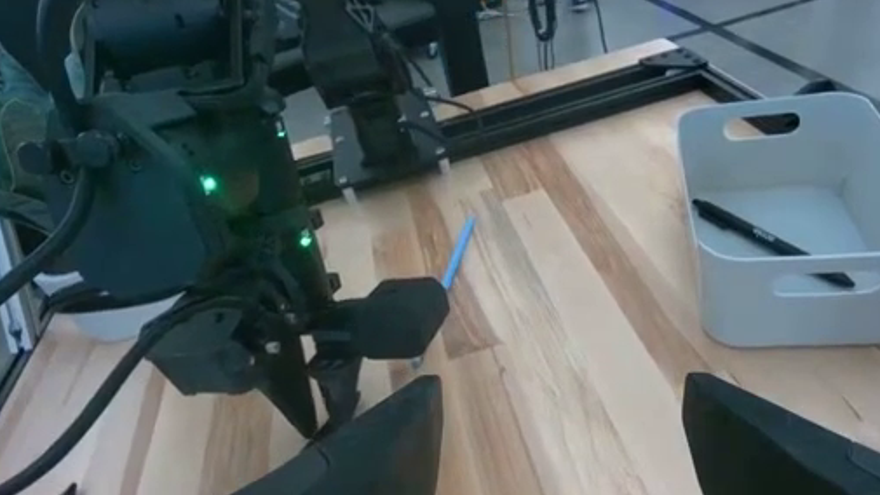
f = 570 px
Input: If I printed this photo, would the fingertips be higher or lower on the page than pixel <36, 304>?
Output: The fingertips are lower in the photo.
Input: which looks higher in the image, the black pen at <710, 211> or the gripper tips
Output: In the image, the black pen at <710, 211> appears higher than the gripper tips.
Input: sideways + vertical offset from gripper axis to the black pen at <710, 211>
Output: It's 6.0 in right and 1.7 in down.
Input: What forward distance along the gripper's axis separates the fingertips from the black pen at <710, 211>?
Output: Looks like 14.1 in.
